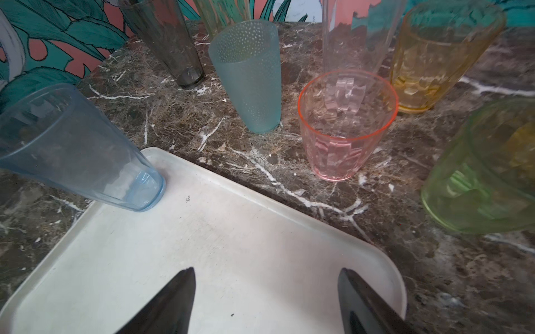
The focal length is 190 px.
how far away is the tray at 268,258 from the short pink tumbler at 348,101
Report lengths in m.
Roughly 0.181 m in a straight line.
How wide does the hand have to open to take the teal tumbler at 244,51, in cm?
About 7.0 cm across.
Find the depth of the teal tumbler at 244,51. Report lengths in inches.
Depth: 9.4 in.
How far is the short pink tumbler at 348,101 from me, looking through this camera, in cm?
20.5 cm.
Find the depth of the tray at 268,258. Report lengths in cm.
Roughly 20.2 cm.
